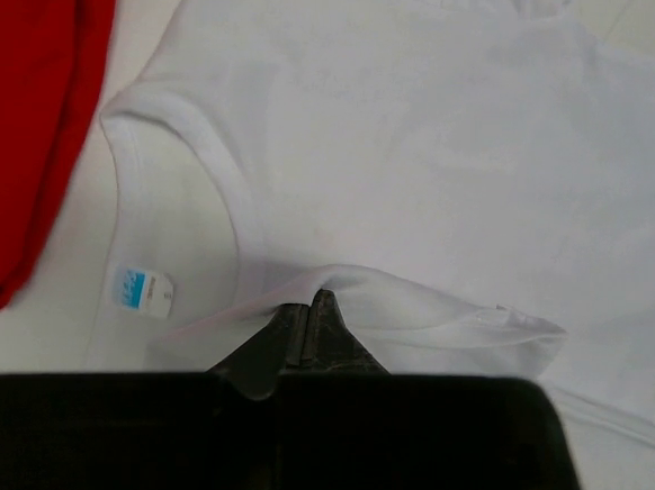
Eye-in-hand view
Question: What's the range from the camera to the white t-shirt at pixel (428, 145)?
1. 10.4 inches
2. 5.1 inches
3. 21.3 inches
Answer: 1

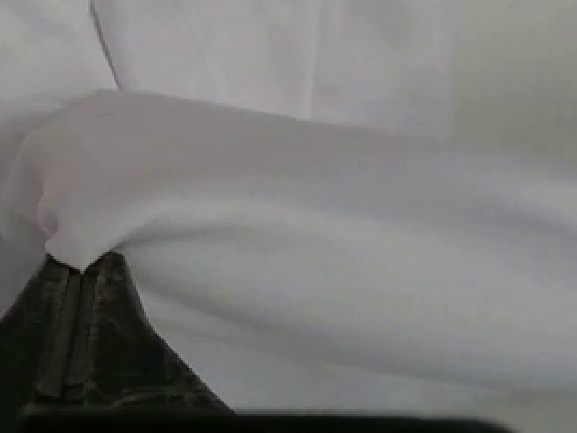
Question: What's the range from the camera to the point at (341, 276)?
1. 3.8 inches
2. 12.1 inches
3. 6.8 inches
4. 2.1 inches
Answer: 3

